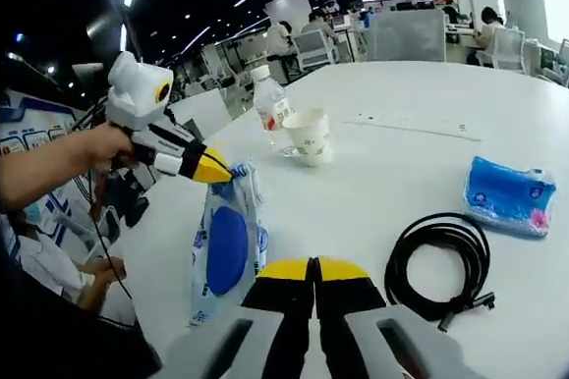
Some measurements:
The camera is separated from the wet-wipe pack at (231, 237) by 21.8 cm.
The paper cup has a width of 6.2 cm.
Taking its longest dimension, the paper cup measures about 10.1 cm.
The camera is separated from the paper cup by 31.6 cm.
